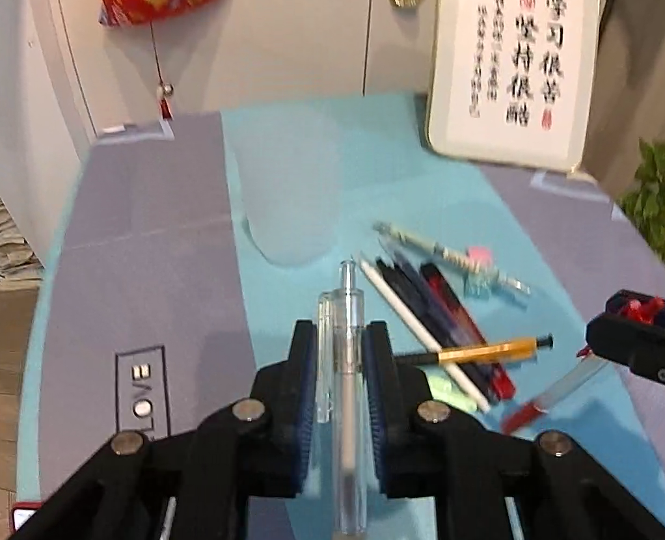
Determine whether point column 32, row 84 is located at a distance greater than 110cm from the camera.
no

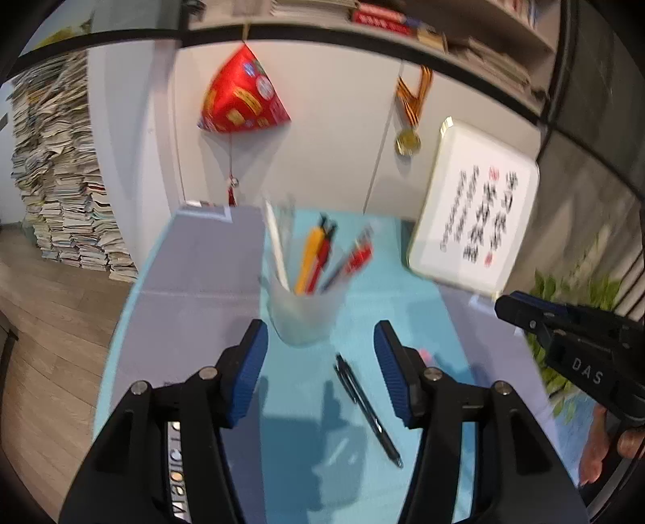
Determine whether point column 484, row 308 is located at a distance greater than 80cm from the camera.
no

